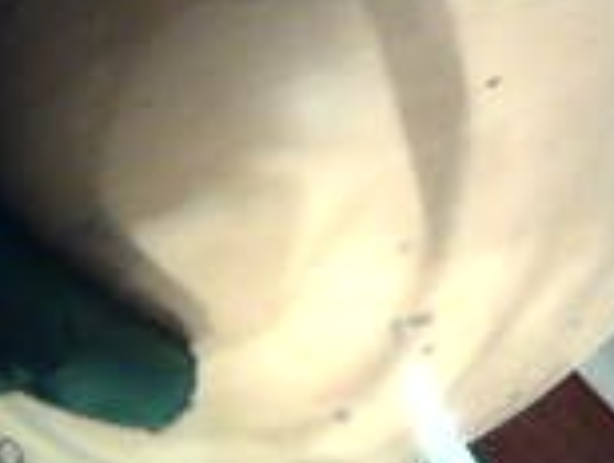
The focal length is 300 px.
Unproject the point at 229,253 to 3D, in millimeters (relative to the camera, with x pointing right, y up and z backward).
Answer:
(-15, -4, -59)

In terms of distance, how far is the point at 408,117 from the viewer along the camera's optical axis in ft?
0.155

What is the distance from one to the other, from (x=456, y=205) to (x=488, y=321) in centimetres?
5.9

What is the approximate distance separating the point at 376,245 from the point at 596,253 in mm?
112

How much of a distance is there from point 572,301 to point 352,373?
11.1 cm

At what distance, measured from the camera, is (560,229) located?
76 millimetres

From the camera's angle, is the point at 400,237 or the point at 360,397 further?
the point at 360,397

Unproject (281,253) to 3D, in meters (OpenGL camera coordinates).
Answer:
(-0.005, -0.004, -0.061)

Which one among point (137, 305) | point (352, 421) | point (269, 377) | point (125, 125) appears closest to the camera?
point (125, 125)

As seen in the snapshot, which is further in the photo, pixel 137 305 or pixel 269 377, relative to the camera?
pixel 269 377

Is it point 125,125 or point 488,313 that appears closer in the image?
point 125,125

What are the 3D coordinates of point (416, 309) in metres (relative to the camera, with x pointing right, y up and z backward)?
(0.029, -0.022, -0.080)

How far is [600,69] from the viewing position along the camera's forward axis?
0.045 metres

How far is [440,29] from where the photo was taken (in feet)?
0.126

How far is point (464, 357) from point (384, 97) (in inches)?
4.17

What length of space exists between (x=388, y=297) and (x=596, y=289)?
13.6cm

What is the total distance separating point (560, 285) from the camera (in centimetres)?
9.7

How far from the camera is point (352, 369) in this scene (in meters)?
0.091

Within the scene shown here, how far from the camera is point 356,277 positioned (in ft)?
0.224

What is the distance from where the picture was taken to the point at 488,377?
128 millimetres

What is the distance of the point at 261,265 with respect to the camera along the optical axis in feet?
0.202

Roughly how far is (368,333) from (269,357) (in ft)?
0.088

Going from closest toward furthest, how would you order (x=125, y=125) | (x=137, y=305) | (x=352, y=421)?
(x=125, y=125), (x=137, y=305), (x=352, y=421)
